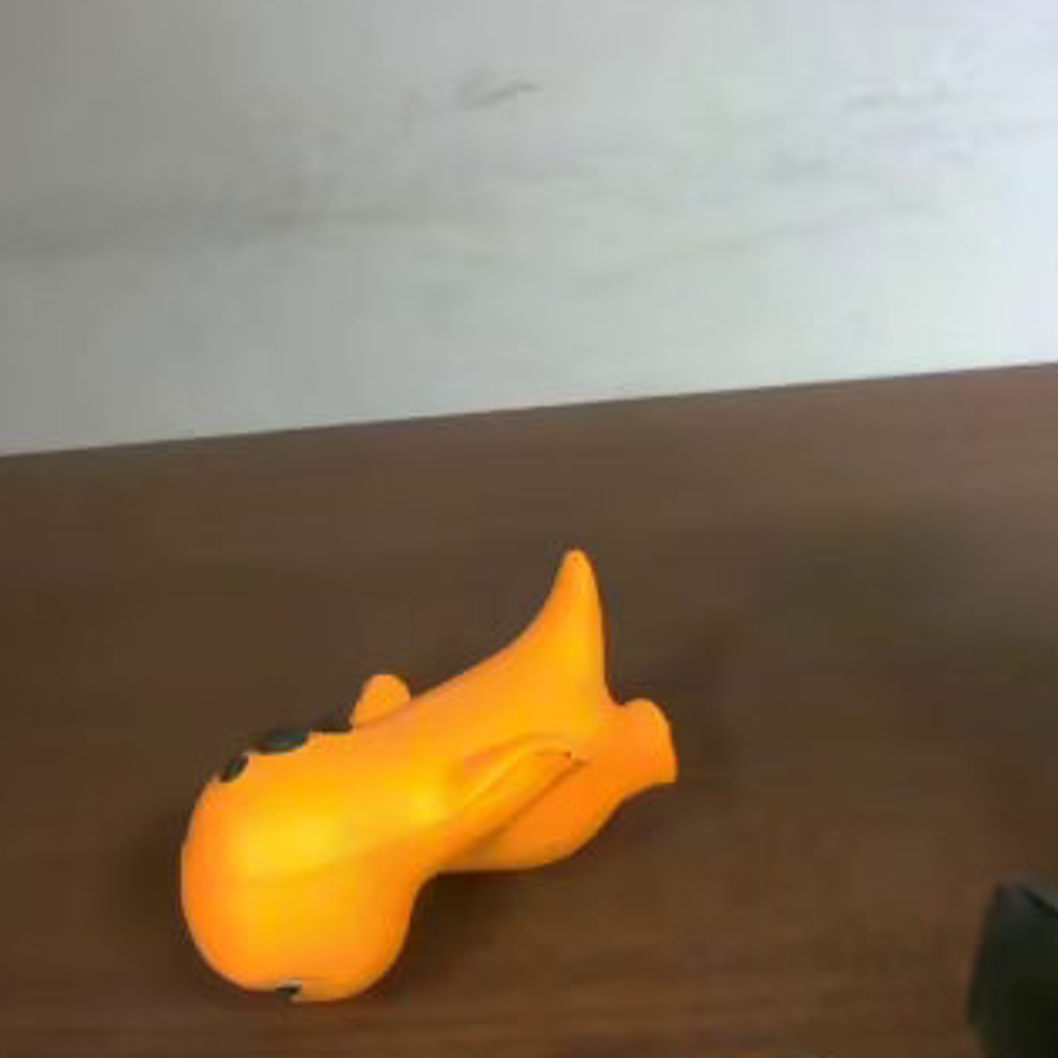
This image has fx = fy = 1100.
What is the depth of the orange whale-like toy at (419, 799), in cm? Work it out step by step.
True span ≈ 12.9 cm
Opposite edges: (191, 936), (606, 688)
Span in the image = √((606 − 191)² + (936 − 688)²) = 483 px
Distance = focal length × true span / span in the image = 1100 × 12.9 / 483 = 29.4 cm
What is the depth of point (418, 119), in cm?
55.6
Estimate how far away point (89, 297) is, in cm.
61.8
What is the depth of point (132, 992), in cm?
30.5
